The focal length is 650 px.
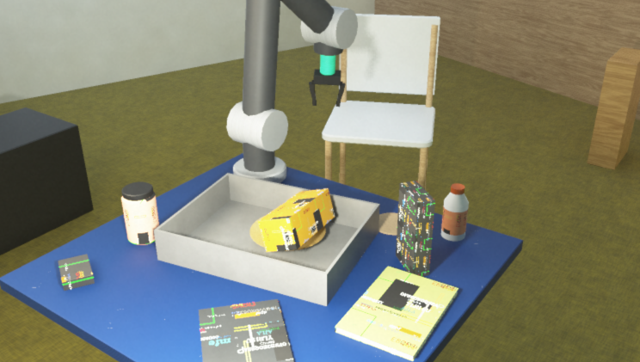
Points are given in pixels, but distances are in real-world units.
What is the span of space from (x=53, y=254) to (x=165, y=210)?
0.284 metres

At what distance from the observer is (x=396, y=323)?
119.9 centimetres

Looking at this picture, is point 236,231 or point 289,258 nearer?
point 289,258

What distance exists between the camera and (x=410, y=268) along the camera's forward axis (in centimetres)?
134.6

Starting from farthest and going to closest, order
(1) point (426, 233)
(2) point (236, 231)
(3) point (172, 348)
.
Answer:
(2) point (236, 231), (1) point (426, 233), (3) point (172, 348)

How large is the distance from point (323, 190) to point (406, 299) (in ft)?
1.089

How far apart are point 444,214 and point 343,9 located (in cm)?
65.0

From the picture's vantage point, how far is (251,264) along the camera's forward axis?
1.301m

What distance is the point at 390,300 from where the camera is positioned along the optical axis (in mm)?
1261

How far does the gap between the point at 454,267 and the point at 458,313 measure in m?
0.153

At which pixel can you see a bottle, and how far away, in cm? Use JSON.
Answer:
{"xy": [455, 214], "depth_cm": 144.3}

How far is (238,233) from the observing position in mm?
1501

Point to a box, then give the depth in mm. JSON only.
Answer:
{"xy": [415, 228], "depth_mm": 1294}

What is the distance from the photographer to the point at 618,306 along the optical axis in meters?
2.349

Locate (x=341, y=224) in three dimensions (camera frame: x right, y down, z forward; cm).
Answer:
(5.0, 10.3, 153.4)

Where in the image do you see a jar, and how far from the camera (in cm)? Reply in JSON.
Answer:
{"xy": [140, 212], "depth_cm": 142.1}

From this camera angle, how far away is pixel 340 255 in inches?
50.67

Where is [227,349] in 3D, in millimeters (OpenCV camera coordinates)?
(-161, 294, 1135)

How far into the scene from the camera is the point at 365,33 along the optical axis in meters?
2.782

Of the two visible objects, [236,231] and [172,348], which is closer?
[172,348]

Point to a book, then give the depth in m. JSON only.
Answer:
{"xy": [246, 346], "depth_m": 1.141}
